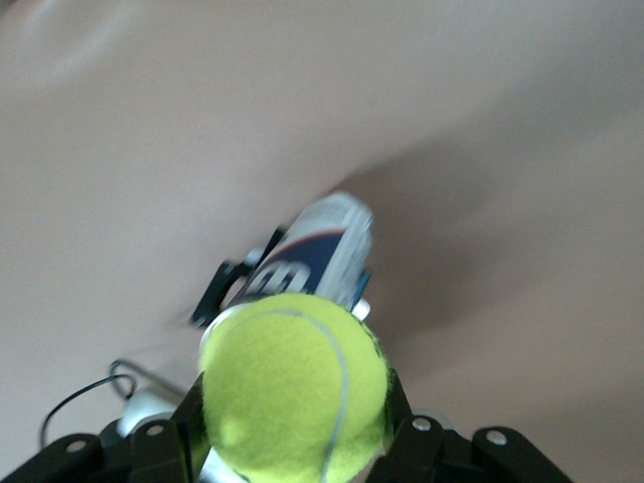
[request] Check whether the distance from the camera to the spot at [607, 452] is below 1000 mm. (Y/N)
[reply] Y
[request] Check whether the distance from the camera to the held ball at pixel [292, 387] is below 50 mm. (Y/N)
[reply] N
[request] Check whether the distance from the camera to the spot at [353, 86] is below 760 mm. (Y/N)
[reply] Y
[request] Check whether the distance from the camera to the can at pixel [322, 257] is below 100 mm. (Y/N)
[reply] N
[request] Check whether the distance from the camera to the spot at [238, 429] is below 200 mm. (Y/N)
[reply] Y
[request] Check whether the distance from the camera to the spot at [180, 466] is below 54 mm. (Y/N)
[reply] N
